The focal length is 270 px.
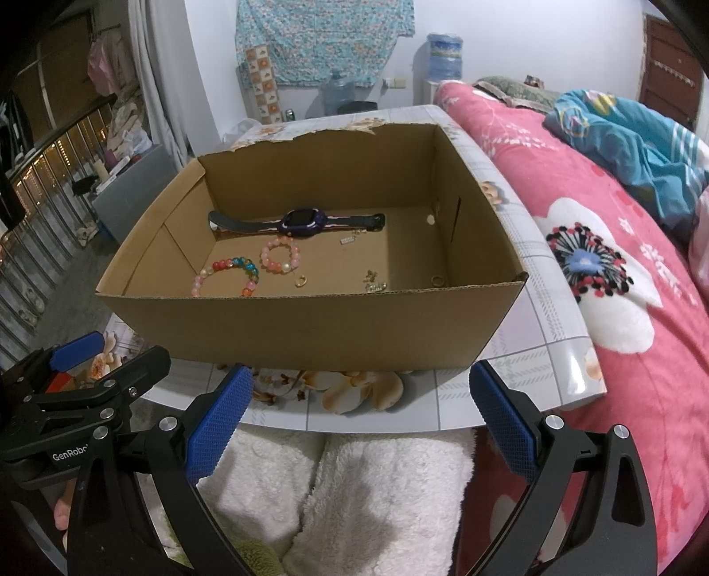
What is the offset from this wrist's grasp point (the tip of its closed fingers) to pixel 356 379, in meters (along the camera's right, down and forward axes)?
(-0.006, 0.028, 0.064)

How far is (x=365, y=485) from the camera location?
148 millimetres

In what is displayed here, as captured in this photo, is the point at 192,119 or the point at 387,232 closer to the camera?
the point at 387,232

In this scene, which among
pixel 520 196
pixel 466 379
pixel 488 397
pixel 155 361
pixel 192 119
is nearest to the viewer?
pixel 488 397

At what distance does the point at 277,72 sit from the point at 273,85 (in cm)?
14.0

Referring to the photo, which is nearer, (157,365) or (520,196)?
(157,365)

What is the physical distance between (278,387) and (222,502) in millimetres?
140

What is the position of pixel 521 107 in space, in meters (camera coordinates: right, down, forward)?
(0.430, -0.500, 0.521)

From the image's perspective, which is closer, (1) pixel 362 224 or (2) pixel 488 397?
(2) pixel 488 397

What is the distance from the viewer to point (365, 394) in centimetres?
18.6

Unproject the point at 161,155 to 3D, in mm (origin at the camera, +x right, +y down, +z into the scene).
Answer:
(-1101, -740, 1043)

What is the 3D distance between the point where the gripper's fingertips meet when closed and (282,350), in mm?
66

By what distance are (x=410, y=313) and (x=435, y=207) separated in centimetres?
20.1

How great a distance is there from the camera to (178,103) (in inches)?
42.60

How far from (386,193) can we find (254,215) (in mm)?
172

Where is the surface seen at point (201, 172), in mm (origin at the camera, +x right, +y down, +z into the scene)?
(-199, -146, 268)

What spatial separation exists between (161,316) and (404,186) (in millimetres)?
272

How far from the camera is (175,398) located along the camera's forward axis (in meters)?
0.189

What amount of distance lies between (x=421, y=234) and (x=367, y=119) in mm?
454

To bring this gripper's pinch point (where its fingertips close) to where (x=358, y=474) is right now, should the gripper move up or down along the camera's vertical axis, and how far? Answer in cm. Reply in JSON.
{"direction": "down", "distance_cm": 8.7}

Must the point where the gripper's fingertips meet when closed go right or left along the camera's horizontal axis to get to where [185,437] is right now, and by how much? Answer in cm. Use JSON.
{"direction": "left", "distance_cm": 5.3}

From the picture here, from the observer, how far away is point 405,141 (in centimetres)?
25.3

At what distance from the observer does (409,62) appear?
53.55 inches

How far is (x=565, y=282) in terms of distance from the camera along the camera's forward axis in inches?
8.02

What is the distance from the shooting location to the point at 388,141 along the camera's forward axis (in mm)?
255

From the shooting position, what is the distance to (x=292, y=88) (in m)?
1.521

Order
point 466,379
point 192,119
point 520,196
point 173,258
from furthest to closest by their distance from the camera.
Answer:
point 192,119 → point 520,196 → point 173,258 → point 466,379
